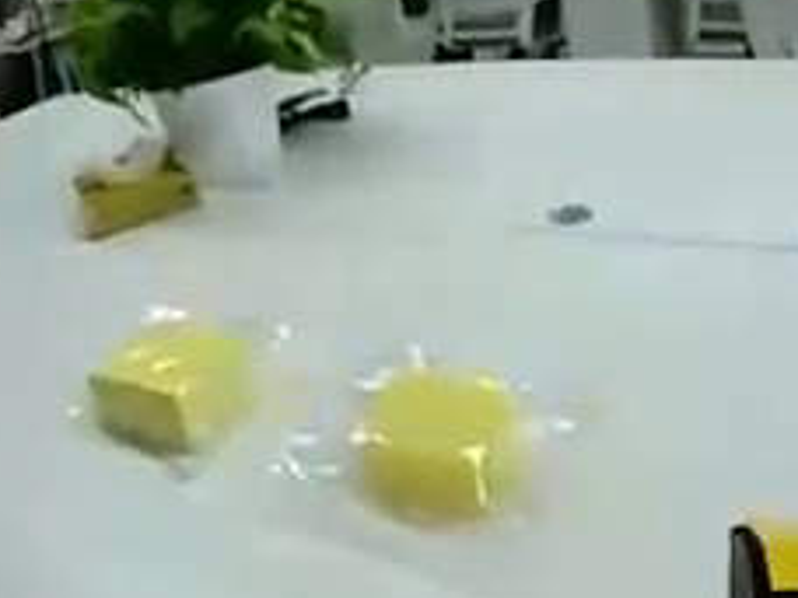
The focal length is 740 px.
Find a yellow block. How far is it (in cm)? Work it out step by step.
Location: (442, 435)
Edge pixels: (362, 447), (523, 447)
Size in pixels = 523 − 362 = 161 px
Physical size ≈ 7.8 cm
Distance = focal length × physical size ÷ size in pixels = 740 × 7.8 ÷ 161 = 35.9 cm
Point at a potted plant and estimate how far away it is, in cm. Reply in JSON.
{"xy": [190, 26], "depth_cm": 73.5}
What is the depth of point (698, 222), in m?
0.551
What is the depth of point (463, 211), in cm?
67.3
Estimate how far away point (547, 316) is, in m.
0.479
